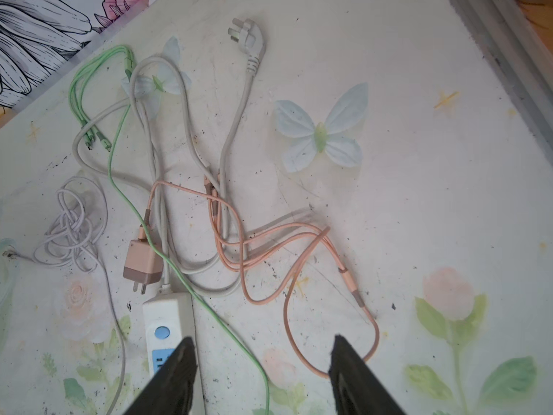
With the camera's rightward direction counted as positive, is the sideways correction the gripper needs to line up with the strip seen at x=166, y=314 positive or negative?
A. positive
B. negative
B.

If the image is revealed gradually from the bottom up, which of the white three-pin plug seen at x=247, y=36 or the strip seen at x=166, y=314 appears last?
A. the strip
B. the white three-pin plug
B.

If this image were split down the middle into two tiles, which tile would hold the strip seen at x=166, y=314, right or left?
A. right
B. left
B.

